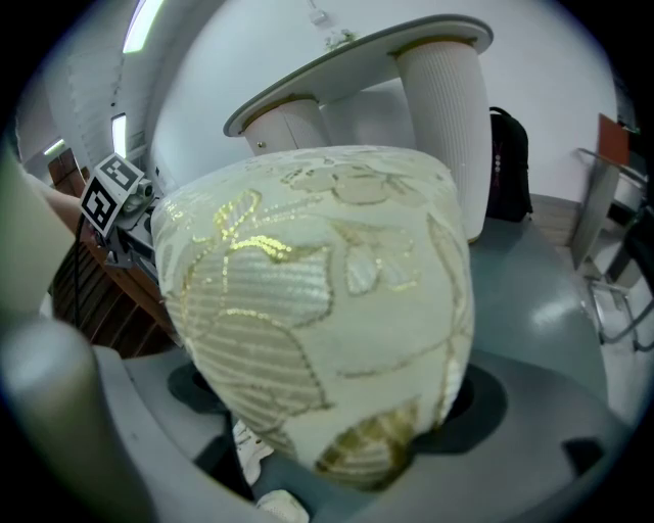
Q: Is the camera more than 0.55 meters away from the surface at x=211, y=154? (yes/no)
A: Yes.
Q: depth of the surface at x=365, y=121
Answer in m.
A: 0.480 meters.
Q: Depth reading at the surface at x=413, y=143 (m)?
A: 0.474 meters.
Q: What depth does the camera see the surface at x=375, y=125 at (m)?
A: 0.478 meters.
